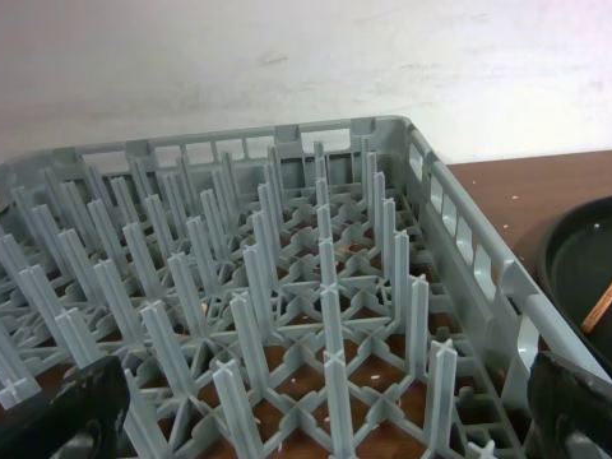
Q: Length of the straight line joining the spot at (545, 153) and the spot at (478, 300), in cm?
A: 45.2
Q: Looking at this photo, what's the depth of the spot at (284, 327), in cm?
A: 32.8
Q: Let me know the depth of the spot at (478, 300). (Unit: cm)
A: 27.3
